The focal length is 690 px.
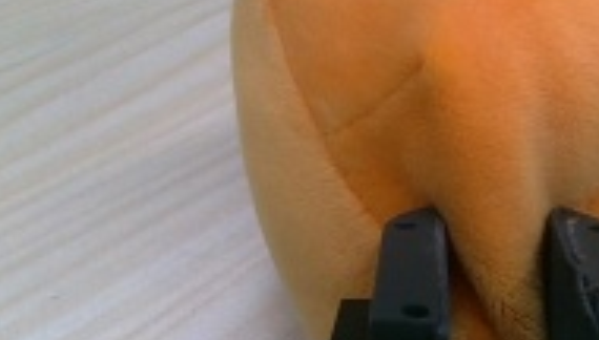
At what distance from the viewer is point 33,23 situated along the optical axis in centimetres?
25.3

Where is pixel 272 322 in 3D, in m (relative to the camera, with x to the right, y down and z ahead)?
(-0.006, 0.039, 0.175)

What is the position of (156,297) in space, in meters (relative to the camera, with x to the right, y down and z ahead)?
(-0.035, 0.033, 0.181)

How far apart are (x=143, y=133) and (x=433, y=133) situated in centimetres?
13.8

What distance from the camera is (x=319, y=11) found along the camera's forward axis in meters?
0.105

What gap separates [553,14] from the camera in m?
0.094

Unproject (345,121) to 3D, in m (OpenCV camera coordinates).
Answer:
(0.007, -0.007, 0.103)

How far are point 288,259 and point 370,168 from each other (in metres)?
0.024

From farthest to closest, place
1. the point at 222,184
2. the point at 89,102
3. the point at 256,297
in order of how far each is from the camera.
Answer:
1. the point at 89,102
2. the point at 222,184
3. the point at 256,297

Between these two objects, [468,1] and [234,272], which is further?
[234,272]

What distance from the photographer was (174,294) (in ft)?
0.594

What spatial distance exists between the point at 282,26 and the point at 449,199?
0.037m

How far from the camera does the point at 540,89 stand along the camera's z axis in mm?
93

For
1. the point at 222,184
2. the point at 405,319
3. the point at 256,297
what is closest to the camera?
the point at 405,319

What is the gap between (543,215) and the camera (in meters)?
0.095

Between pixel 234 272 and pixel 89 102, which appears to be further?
pixel 89 102

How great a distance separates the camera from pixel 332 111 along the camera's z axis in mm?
104

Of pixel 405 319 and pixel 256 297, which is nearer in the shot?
pixel 405 319

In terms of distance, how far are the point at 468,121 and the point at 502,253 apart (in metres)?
0.019

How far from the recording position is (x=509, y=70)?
9.3 cm

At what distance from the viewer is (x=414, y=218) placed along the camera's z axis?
9.9 centimetres

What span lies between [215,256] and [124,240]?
24 millimetres

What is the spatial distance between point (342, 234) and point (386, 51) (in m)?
0.028
